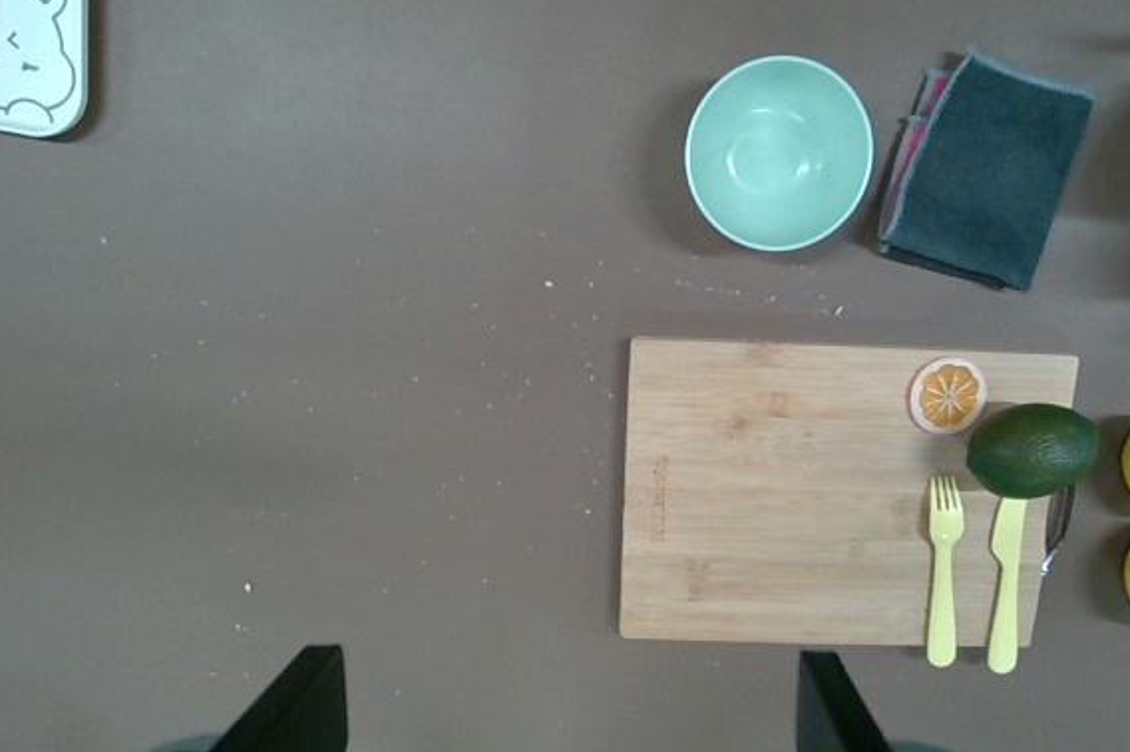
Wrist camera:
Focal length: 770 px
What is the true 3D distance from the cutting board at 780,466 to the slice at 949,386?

The distance is about 13.4 centimeters.

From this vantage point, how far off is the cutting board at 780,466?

It's 57.2 centimeters away.

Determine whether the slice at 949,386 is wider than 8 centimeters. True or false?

false

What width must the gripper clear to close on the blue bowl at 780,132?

About 11.8 centimeters across.

